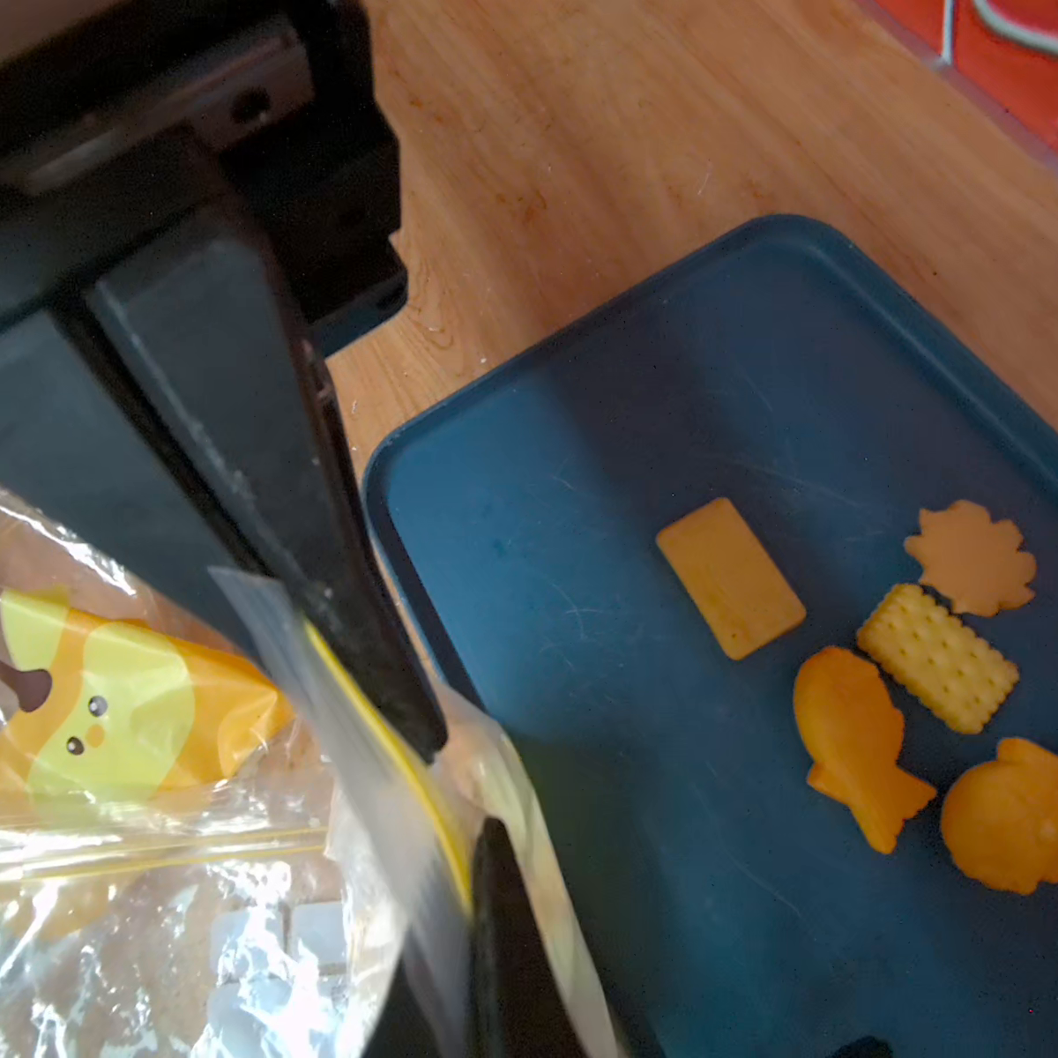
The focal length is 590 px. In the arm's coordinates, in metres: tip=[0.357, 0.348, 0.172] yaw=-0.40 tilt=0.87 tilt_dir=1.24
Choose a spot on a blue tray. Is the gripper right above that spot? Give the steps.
Blue tray: pixel (769, 383)
Spot straight below the gripper: (504, 818)
Gap right in the image ≈ 0.127 m
Gap up in the image ≈ 0.174 m
Image right, in the arm's axes = (cos(yaw), sin(yaw)) = (cos(-0.40), sin(-0.40)) = (0.921, -0.389)
Image up, in the arm's axes = (-sin(yaw), cos(yaw)) = (0.389, 0.921)
Move = gap right × image right + gap up × image up = 0.127 × (0.921, -0.389) + 0.174 × (0.389, 0.921) = (0.185, 0.111) m
New position = tip + move = (0.357, 0.348) + (0.185, 0.111) = (0.542, 0.459) m
Length of the move = √(0.185² + 0.111²) = 0.216 m
Lined up (within 0.02 m)? 0.216 ≥ 0.02, so no
